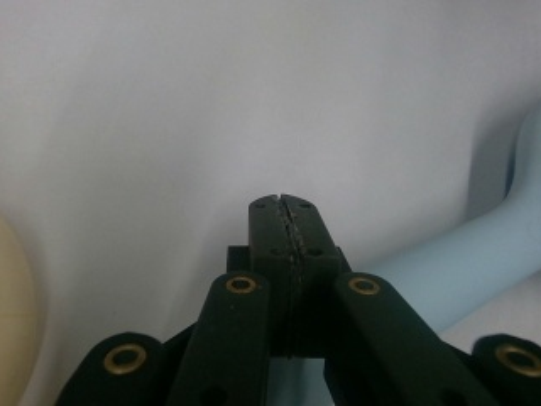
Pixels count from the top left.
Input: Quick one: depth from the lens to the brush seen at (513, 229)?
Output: 111 mm.
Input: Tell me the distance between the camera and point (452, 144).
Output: 138 mm.
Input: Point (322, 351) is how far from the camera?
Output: 80 mm.
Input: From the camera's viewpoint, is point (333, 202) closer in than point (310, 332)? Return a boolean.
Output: False
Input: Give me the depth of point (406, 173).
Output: 134 mm.
